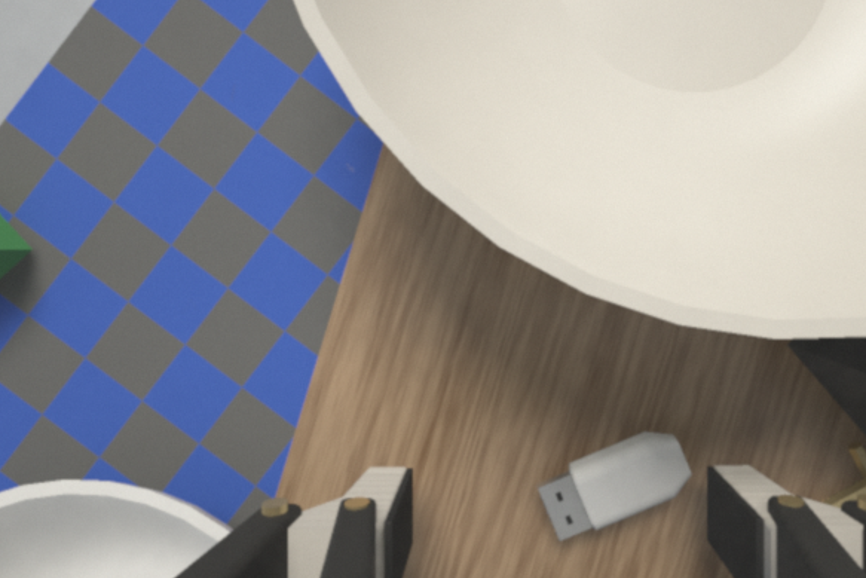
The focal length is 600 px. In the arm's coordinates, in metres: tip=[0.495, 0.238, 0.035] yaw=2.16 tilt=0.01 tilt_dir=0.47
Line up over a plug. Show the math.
Plug: at (615, 483)
Going straight down, the gripper lands at: (556, 487)
Error right in the picture ≈ 0.013 m
Error up in the picture ≈ 0.002 m
Picture right, in the arm's axes = (cos(yaw), sin(yaw)) = (cos(2.16), sin(2.16)) = (-0.556, 0.831)
Picture up, in the arm's axes = (-sin(yaw), cos(yaw)) = (-0.831, -0.556)
Move = error right * picture right + error up * picture up = 0.013 * (-0.556, 0.831) + 0.002 * (-0.831, -0.556) = (-0.009, 0.010) m
Goal = tip + move = (0.495, 0.238) + (-0.009, 0.010) = (0.486, 0.248) m
Length of the move = sqrt((-0.009)^2 + 0.010^2) = 0.013 m
Lined up before the move (within 0.02 m)? 0.013 < 0.02, so yes
